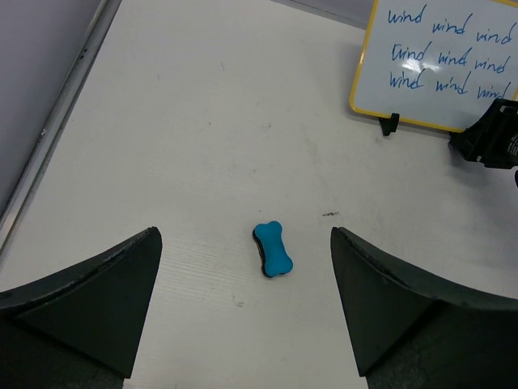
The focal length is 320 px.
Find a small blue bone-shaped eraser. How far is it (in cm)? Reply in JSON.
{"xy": [278, 263], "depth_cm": 41.5}
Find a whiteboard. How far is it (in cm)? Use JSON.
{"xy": [439, 58], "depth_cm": 51.8}
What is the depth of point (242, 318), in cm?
40.3
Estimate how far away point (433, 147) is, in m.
0.56
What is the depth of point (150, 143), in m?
0.46
